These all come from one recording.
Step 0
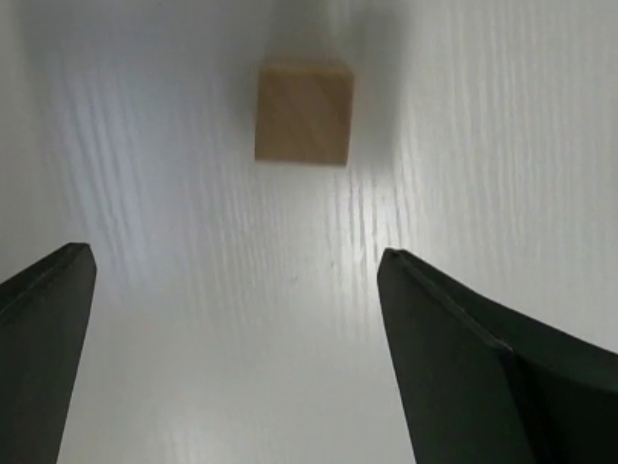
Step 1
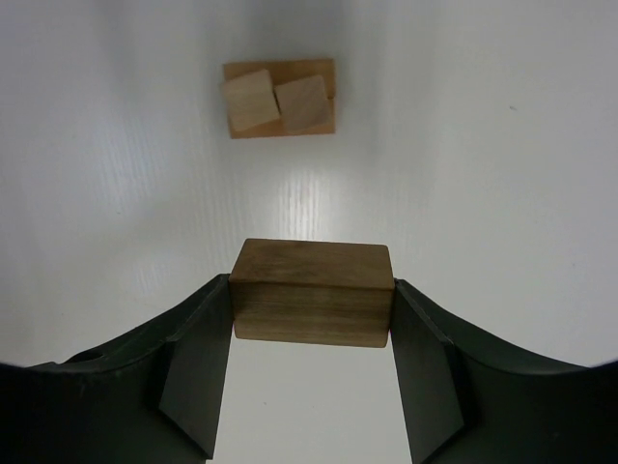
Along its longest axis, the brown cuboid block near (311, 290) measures 0.058 m.
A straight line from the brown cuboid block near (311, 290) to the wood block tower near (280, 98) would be 0.146 m long.
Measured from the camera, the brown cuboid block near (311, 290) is 0.135 m away.
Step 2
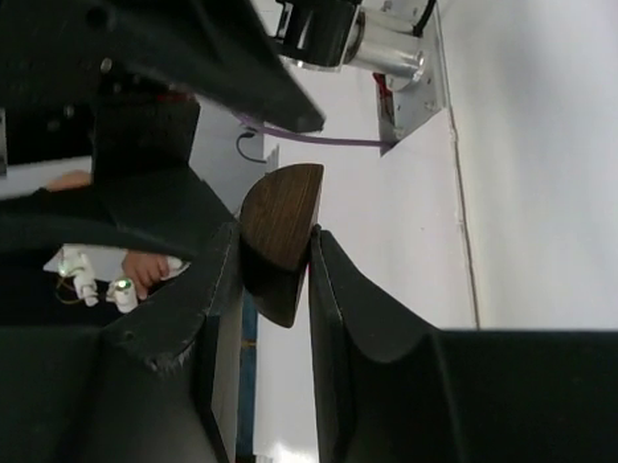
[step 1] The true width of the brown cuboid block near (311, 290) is 0.039 m.
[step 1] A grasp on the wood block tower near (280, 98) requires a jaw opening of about 0.049 m.
